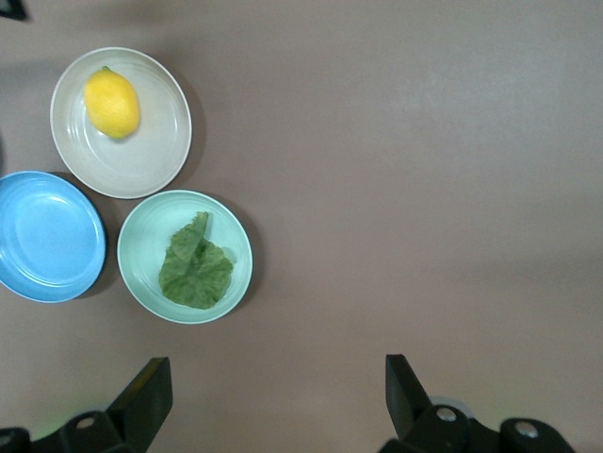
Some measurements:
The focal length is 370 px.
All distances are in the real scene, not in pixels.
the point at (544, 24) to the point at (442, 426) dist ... 53 centimetres
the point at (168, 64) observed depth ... 49 centimetres
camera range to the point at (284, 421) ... 59 centimetres
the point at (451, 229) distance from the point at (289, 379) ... 33 centimetres
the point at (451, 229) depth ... 51 centimetres
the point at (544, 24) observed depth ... 45 centimetres
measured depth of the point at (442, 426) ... 10 centimetres
